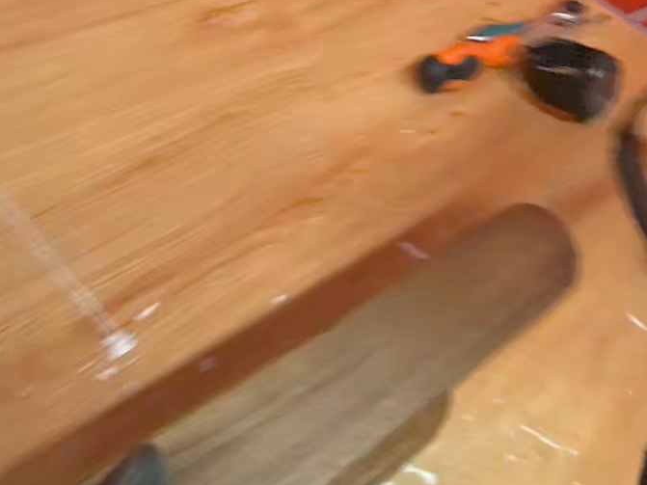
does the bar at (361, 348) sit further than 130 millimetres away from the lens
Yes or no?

Yes.

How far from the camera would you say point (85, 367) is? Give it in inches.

It's about 13.8 inches away.

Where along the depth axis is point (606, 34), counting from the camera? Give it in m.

Approximately 0.593 metres.

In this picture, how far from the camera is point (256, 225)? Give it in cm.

41.0 centimetres from the camera.

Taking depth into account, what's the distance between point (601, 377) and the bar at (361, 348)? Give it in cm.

That's roughly 18.1 centimetres.

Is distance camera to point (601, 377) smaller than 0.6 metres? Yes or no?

Yes.

